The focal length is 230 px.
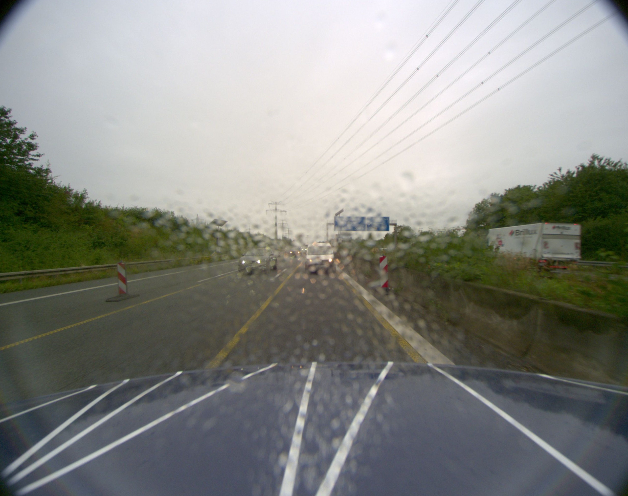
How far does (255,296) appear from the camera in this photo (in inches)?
309

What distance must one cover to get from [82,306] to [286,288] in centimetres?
651

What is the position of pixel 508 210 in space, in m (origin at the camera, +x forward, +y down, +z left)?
(36.45, -6.08, -31.61)

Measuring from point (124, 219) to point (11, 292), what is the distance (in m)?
20.6

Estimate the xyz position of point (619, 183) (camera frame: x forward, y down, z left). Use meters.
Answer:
(22.48, -6.48, -30.69)

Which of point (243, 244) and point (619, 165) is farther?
point (243, 244)

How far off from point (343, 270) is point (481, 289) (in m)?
10.5

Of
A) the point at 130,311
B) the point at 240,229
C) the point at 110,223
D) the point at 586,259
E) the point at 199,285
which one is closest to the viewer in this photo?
the point at 130,311

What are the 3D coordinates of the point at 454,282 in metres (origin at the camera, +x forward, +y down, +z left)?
(4.45, 0.70, -2.79)

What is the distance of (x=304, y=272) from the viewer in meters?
14.6

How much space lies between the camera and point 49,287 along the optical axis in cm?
1066

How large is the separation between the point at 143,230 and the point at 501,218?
53.1m

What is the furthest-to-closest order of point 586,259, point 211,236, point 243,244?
1. point 243,244
2. point 211,236
3. point 586,259

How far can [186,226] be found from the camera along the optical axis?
3744 cm

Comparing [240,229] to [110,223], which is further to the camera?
[240,229]

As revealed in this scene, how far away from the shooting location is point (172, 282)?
11817 mm

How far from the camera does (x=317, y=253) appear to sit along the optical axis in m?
14.9

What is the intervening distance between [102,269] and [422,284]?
692 inches

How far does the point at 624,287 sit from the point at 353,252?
13.8 m

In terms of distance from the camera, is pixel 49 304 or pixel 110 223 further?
pixel 110 223

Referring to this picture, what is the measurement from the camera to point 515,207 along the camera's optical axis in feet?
104

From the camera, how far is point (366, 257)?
12401 mm

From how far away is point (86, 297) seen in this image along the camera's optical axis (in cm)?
851
